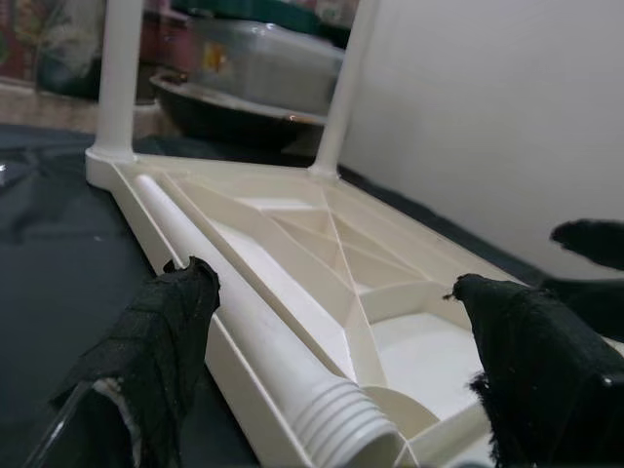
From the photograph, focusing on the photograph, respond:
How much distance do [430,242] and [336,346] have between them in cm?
26.2

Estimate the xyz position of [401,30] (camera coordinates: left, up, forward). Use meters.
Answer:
(-0.176, 0.417, 0.810)

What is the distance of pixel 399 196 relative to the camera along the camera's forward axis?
0.812 meters

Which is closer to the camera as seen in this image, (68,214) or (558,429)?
(558,429)

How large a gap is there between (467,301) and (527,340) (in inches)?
1.03

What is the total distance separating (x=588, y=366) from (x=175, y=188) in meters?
0.433

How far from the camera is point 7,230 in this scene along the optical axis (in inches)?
12.62

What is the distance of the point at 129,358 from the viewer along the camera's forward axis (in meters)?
0.061

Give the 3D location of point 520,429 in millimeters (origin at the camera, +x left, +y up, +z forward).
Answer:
(-39, -38, 76)

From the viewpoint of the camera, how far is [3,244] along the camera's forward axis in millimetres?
303

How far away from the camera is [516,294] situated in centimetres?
8.4

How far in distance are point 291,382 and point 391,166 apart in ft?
2.302

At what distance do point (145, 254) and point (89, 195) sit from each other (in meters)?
0.130

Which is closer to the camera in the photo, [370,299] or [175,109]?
[370,299]

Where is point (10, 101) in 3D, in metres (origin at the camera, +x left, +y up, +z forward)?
(0.643, 0.277, 0.829)

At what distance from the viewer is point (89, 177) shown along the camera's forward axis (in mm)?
454

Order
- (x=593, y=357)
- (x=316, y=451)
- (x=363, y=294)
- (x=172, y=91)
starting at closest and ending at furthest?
(x=593, y=357), (x=316, y=451), (x=363, y=294), (x=172, y=91)

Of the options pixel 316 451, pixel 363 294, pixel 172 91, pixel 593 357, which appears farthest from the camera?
pixel 172 91

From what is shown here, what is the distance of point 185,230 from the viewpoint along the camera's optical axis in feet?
1.142

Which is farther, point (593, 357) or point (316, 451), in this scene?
point (316, 451)

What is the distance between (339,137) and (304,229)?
0.945ft

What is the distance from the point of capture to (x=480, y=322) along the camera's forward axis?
0.094 meters

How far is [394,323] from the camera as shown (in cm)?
34.1
